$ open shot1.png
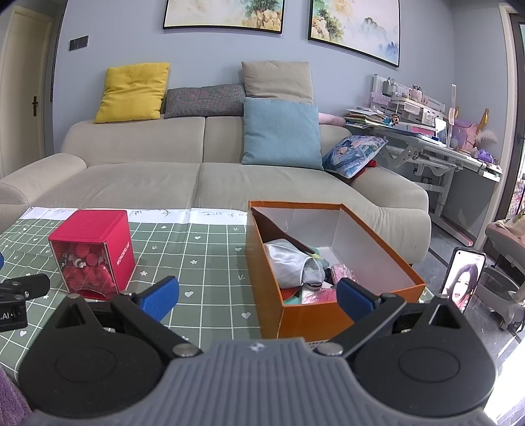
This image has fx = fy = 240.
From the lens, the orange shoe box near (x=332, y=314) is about 24.6 cm away.
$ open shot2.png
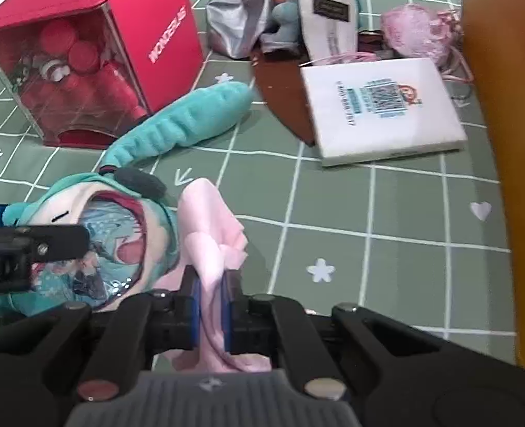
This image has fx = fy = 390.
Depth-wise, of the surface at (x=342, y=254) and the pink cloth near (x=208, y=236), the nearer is the pink cloth near (x=208, y=236).
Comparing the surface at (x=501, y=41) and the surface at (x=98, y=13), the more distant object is the surface at (x=501, y=41).
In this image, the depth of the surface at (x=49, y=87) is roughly 22.3 cm.
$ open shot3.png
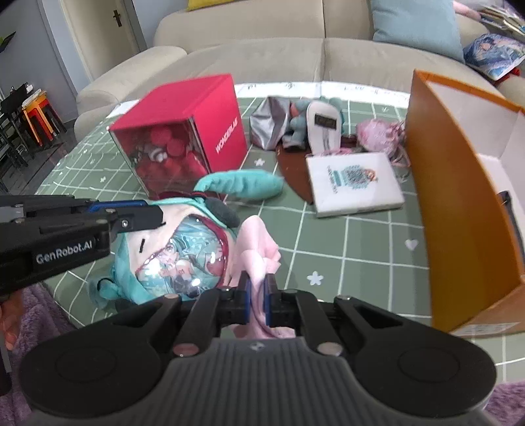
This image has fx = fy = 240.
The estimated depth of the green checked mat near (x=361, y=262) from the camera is 20.7 cm.
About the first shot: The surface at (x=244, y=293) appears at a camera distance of 40.2 cm.
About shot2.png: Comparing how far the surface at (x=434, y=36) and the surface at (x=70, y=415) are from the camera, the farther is the surface at (x=434, y=36).
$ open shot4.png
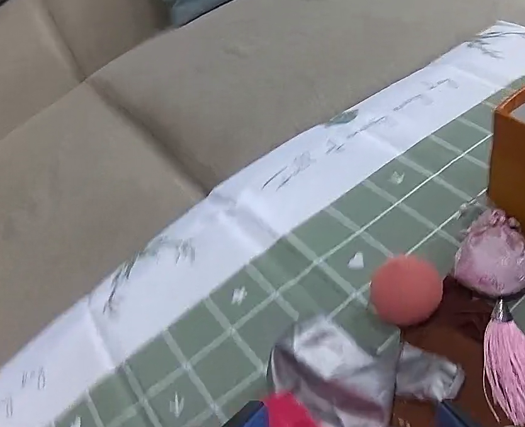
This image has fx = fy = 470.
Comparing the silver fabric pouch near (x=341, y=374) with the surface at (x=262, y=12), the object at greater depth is the surface at (x=262, y=12).
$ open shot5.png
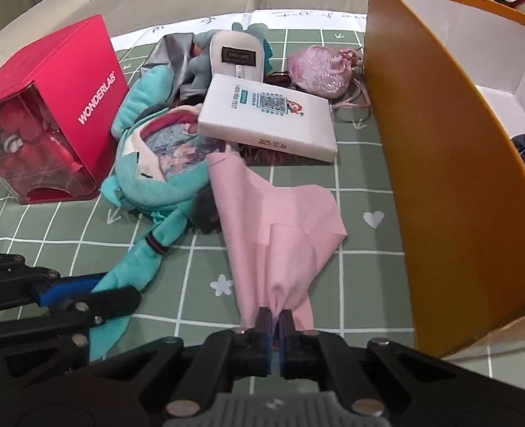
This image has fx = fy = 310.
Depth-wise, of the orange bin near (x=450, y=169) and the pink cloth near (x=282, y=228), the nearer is the orange bin.
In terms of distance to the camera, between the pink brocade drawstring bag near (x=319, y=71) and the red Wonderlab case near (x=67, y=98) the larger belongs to the pink brocade drawstring bag.
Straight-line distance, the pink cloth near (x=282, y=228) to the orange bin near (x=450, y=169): 9.3 cm.
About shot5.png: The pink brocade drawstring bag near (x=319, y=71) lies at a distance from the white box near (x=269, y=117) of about 8.7 cm.
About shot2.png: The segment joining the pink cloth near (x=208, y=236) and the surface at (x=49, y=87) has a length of 17.5 cm.
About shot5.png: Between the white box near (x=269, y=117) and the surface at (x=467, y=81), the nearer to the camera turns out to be the surface at (x=467, y=81).
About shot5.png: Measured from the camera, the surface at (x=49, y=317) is 10.9 cm away.
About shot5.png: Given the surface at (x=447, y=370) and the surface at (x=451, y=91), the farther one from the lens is the surface at (x=451, y=91).
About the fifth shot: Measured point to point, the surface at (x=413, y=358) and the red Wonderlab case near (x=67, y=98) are 24.6 cm apart.
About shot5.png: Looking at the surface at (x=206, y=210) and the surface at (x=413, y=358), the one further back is the surface at (x=206, y=210).
